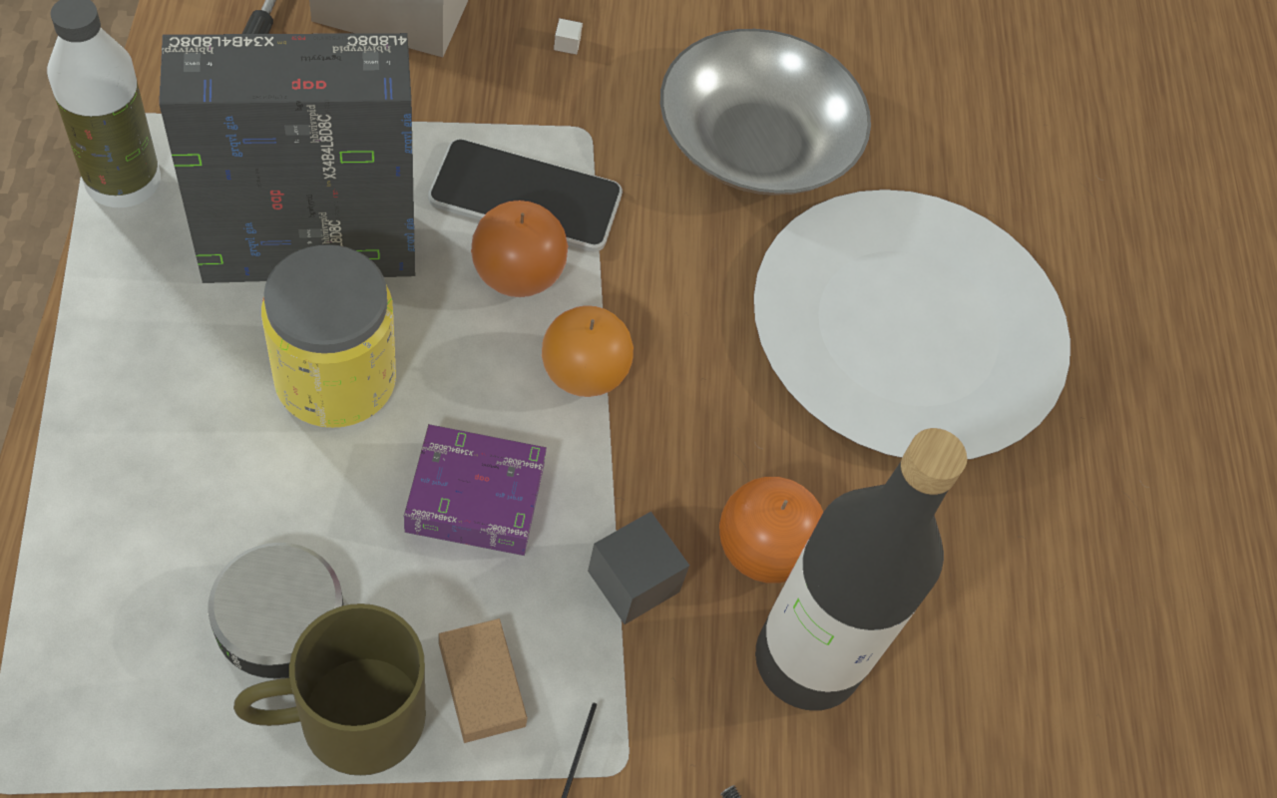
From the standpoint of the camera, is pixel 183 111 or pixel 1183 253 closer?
pixel 183 111

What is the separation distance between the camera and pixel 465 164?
3.850 ft

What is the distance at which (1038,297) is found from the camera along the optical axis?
117.0cm

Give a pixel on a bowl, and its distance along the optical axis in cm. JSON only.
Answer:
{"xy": [764, 111], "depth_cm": 124.7}

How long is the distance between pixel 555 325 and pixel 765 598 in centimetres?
24.7

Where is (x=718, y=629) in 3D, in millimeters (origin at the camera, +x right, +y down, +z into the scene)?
(56, 160, 1008)

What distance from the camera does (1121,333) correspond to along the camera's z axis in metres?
1.178

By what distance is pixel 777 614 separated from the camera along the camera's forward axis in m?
0.936

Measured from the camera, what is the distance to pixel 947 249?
1.190 m

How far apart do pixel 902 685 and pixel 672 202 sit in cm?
43.2

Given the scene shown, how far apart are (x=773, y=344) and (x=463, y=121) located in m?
0.325

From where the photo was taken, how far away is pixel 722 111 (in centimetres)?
124.1

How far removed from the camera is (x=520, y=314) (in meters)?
1.117

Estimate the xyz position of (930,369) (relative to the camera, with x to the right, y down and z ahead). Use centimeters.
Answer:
(22.7, -2.3, 113.3)

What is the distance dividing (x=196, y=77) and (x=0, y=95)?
1443 millimetres

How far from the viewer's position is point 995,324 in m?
1.163

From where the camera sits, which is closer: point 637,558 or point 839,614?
point 839,614

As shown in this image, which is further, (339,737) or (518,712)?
(518,712)
